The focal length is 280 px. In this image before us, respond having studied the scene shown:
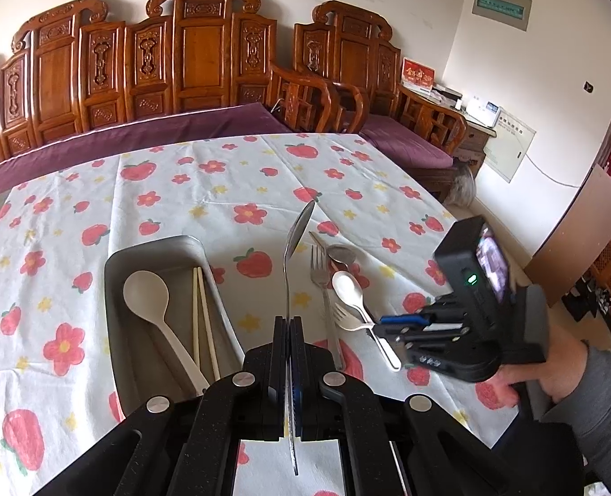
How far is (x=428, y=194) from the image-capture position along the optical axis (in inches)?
24.36

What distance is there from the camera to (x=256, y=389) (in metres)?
0.075

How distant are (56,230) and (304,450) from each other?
0.497 m

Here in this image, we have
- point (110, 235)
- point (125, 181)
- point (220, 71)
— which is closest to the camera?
point (110, 235)

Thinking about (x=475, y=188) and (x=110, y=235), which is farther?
(x=475, y=188)

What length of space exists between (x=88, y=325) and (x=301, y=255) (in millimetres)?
305

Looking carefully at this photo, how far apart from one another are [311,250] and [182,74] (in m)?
1.084

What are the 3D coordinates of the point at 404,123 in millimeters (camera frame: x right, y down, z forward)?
(600, -747, 1460)

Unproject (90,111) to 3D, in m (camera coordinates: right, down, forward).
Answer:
(-0.922, -0.611, 0.811)

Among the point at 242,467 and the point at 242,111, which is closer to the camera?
the point at 242,467

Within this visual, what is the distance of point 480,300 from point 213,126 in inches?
40.29

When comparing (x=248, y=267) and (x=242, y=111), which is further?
(x=242, y=111)

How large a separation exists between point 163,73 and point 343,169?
948 mm

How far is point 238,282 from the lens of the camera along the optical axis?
33.9 centimetres

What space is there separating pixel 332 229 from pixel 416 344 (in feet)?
0.859

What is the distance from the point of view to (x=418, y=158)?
3.496 ft

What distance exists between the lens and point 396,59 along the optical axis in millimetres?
1327

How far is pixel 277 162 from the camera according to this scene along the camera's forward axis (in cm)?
57.8

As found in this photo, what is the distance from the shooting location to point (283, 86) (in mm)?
1045

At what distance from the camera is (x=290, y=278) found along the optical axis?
0.360m

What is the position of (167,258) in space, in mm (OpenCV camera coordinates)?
(-170, 12, 311)

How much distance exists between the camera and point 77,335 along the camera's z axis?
0.752ft

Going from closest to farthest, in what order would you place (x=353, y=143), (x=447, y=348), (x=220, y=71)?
(x=447, y=348), (x=353, y=143), (x=220, y=71)
